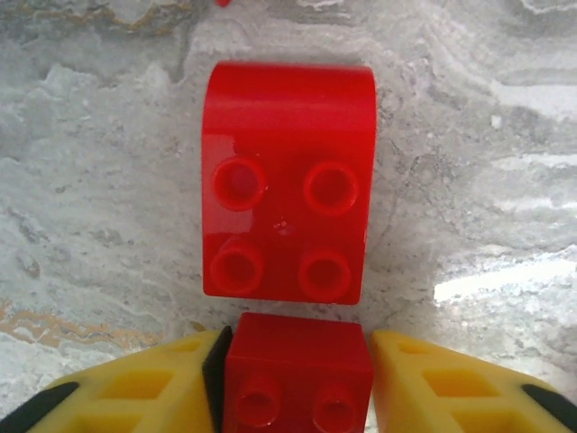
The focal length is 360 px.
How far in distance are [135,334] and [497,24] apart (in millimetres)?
115

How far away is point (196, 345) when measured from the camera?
80 millimetres

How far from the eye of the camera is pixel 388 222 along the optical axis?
8.5 cm

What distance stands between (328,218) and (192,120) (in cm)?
4.1

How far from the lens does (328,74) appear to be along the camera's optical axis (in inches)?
2.74

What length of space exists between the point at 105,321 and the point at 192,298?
26mm

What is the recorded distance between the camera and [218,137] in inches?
2.51

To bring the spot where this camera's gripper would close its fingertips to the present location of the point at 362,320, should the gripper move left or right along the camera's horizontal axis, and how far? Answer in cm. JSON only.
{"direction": "right", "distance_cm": 1.7}

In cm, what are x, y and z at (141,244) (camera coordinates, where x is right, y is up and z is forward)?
(-3.8, -0.7, 8.9)

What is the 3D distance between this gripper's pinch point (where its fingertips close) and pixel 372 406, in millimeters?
27

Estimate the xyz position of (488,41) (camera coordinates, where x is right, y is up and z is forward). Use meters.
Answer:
(0.042, 0.038, 0.075)

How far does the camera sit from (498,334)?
91 mm

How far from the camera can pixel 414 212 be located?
0.277ft

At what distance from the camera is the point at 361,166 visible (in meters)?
0.06

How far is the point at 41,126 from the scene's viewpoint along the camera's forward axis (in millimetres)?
84

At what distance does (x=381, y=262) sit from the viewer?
3.46 inches

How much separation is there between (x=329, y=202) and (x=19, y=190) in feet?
0.26

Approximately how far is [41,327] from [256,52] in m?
0.09

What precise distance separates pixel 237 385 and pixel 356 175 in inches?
1.96

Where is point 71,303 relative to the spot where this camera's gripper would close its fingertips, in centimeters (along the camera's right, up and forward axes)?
(-6.1, 1.2, 0.1)

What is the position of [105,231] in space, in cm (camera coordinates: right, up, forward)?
(-4.8, -0.4, 8.9)
